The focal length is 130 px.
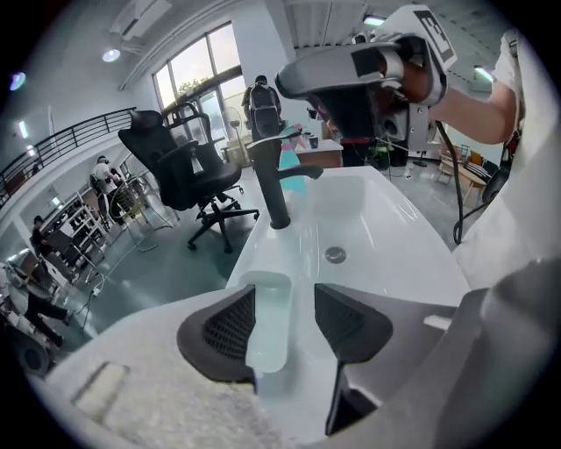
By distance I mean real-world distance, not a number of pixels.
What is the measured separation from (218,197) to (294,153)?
0.791m

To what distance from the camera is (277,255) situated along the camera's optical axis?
238mm

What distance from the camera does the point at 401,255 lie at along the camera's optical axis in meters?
0.238

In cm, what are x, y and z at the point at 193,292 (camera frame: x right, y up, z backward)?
(-58.2, -46.8, -70.4)

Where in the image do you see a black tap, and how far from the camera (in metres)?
(275, 189), 0.248 metres

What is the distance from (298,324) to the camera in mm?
147

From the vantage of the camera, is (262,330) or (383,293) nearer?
(262,330)

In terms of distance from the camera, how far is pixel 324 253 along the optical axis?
1.207ft

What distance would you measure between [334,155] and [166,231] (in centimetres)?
200.9

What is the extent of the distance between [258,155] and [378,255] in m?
0.371

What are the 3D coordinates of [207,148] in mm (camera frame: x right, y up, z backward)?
(-709, 677, -1057)

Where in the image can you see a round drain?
(335, 255)

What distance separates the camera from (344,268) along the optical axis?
317mm

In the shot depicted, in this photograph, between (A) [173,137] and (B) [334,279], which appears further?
(A) [173,137]

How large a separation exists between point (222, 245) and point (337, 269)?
93.4 centimetres

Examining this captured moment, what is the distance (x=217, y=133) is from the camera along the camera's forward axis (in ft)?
11.579

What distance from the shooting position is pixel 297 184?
1.402 feet

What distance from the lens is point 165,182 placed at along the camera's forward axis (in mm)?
630

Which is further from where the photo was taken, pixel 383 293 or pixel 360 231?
pixel 360 231
